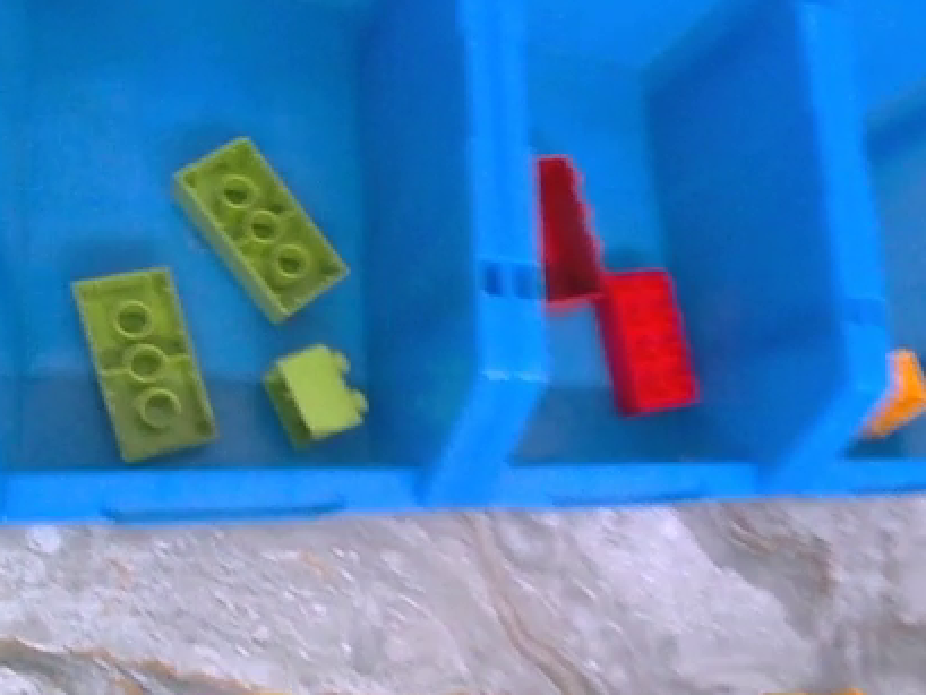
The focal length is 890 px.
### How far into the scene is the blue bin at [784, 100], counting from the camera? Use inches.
Approximately 14.5 in.

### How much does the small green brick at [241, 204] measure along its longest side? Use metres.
0.065 m or so.

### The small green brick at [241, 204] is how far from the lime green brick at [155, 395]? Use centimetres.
That's roughly 7.9 cm.

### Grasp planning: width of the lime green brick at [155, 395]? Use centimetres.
Roughly 3.2 cm.

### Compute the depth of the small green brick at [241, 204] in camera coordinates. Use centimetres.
Estimated at 33.0 cm.

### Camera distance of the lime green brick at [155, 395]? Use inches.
That's 12.0 in.

